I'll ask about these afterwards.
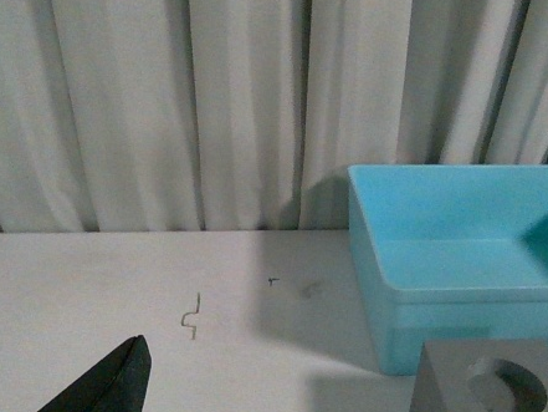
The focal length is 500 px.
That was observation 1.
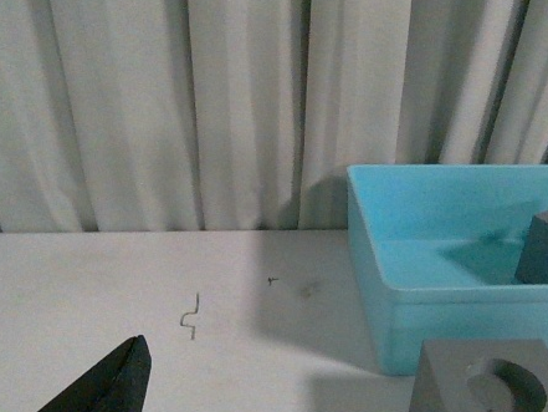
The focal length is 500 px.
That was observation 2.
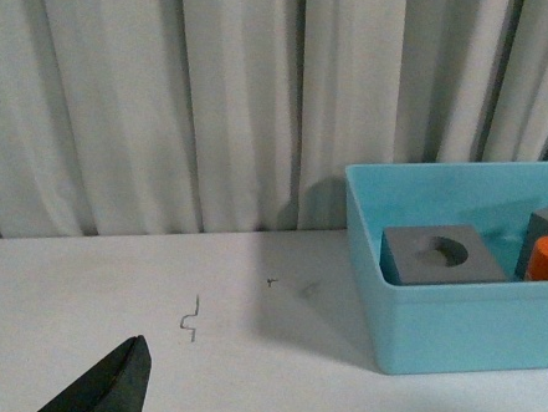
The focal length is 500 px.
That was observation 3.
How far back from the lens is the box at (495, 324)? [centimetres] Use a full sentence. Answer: The picture puts the box at (495, 324) at a depth of 38.8 cm.
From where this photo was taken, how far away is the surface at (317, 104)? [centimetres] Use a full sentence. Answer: From the lens, the surface at (317, 104) is about 54.3 cm away.
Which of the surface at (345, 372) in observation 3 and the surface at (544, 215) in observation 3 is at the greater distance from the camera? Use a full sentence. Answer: Given the surface at (345, 372) in observation 3 and the surface at (544, 215) in observation 3, the farther one from the lens is the surface at (544, 215) in observation 3.
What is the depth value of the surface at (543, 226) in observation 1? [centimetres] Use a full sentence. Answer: The estimated depth of the surface at (543, 226) in observation 1 from the camera is 60.9 cm.
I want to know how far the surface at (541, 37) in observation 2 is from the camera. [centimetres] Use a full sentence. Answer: The depth of the surface at (541, 37) in observation 2 is 51.7 cm.
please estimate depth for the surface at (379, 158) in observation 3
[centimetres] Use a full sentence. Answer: The surface at (379, 158) in observation 3 sits 58.9 cm from the camera.
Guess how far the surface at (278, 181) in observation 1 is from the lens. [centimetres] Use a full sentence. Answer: The surface at (278, 181) in observation 1 appears at a camera distance of 60.8 cm.
